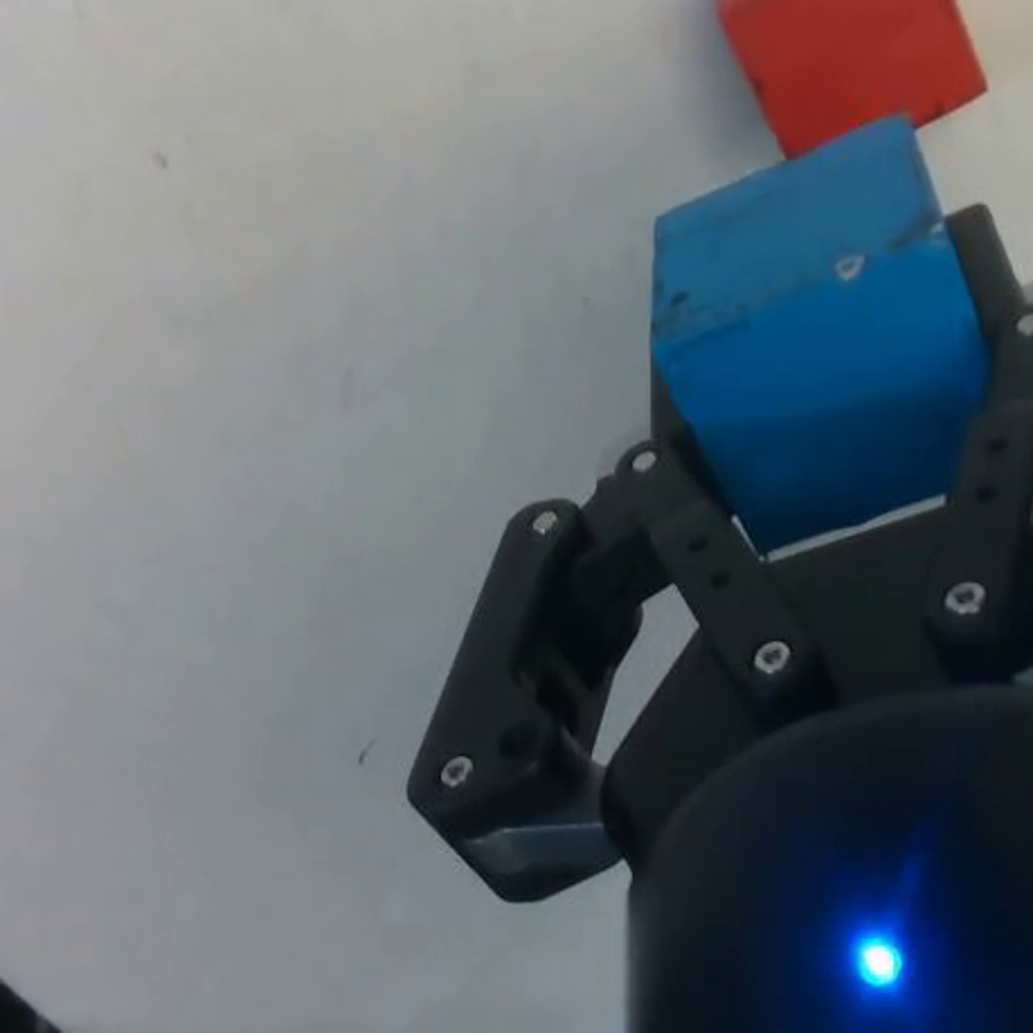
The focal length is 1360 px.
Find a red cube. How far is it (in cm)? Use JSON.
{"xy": [851, 41], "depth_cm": 31.6}
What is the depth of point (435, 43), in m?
0.368
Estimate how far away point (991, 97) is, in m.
0.378
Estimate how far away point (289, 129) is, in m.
0.382
